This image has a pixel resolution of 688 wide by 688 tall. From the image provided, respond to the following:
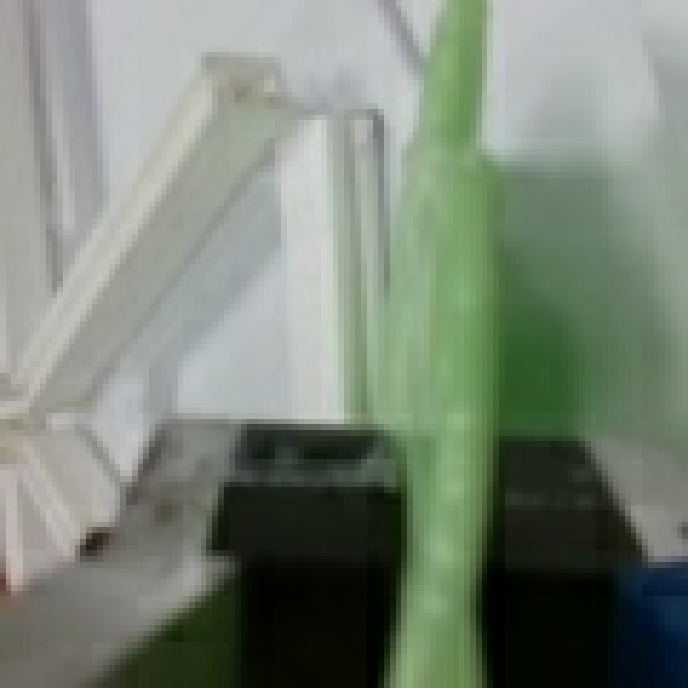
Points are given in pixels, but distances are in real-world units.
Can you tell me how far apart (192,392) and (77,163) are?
4.7cm

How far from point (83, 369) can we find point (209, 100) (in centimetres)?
6.5

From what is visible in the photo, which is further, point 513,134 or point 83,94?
point 83,94

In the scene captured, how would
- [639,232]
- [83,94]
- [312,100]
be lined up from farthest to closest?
[83,94]
[312,100]
[639,232]

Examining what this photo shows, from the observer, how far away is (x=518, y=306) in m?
0.089

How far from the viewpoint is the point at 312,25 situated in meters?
0.107

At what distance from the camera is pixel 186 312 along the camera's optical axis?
0.451 feet

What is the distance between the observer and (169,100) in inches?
5.32

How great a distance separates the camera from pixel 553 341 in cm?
8.6

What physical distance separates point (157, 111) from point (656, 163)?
0.289ft

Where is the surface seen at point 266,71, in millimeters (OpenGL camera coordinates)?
(-12, 35, -101)

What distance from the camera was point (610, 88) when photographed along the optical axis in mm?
79

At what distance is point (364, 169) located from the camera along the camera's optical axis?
0.328 ft

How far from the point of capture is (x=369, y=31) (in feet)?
0.329

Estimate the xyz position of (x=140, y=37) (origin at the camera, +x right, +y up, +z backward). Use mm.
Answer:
(-37, 53, -140)

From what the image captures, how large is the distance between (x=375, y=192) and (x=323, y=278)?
0.012 m

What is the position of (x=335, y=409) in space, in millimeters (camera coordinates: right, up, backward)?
(-4, -5, -102)

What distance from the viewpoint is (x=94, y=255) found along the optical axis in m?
0.127

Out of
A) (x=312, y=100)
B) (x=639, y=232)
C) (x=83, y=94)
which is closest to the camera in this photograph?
(x=639, y=232)

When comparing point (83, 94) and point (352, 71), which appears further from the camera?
point (83, 94)
